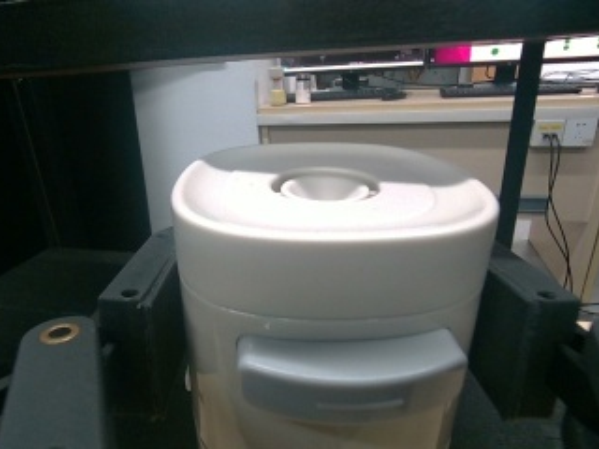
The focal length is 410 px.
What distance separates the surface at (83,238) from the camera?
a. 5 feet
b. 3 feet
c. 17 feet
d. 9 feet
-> a
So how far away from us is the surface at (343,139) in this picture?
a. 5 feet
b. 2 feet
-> a
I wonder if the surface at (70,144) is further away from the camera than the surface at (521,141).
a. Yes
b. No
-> a
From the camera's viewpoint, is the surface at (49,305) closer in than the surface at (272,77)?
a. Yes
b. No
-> a
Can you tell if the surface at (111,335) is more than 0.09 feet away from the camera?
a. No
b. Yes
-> b
